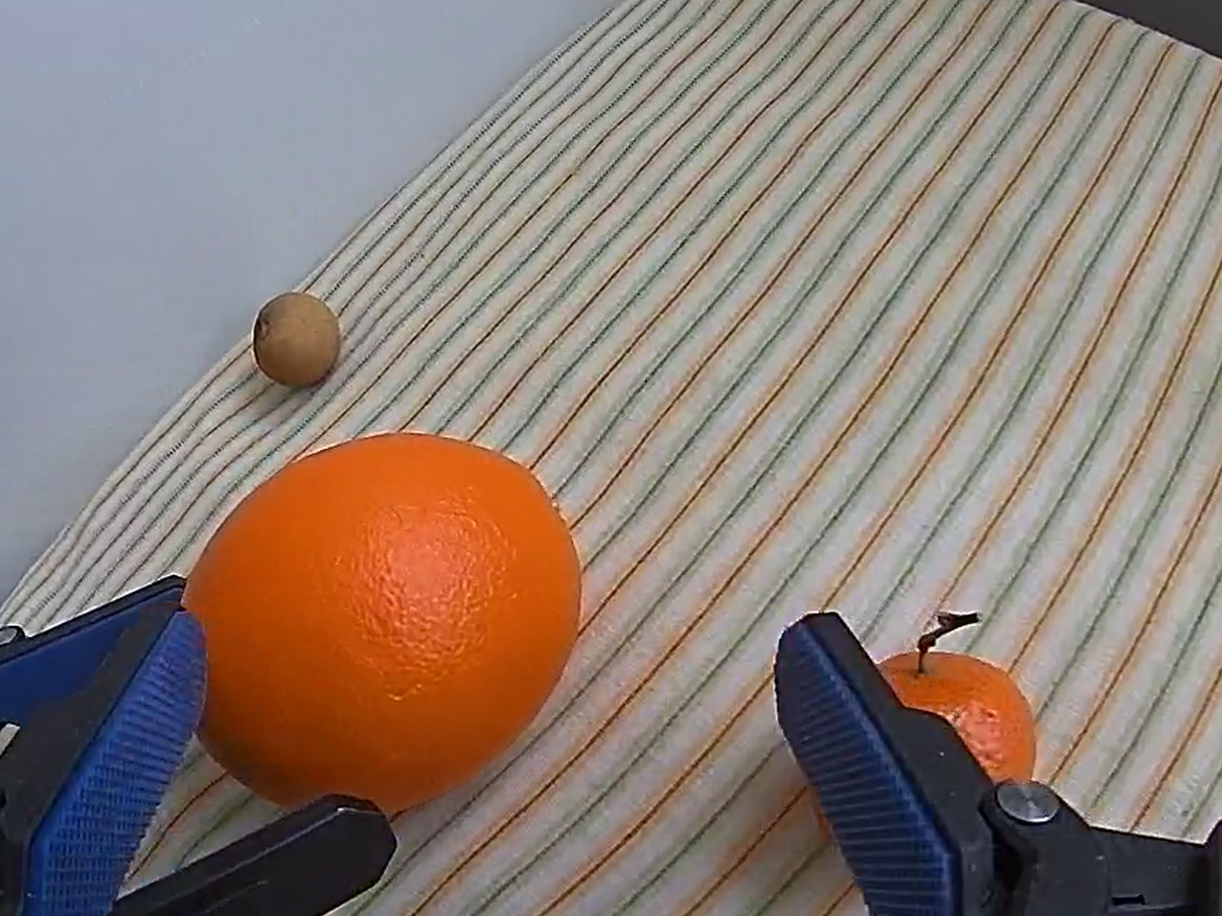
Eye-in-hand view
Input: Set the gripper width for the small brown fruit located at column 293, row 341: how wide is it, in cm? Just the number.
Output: 2.4
